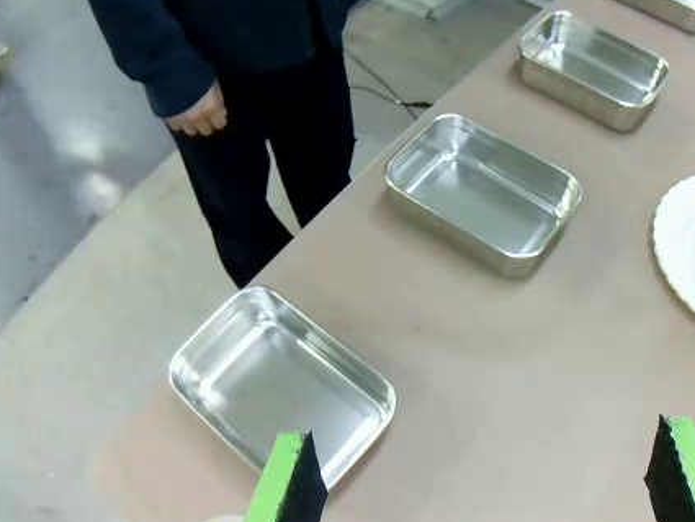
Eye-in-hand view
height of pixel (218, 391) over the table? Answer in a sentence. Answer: Its height is 1 inch.
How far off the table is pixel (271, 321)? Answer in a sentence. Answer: Its height is 1 inch.
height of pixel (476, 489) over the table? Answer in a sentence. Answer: Its height is 0 inches.
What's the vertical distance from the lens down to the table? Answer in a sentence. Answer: The camera is at 20 inches.
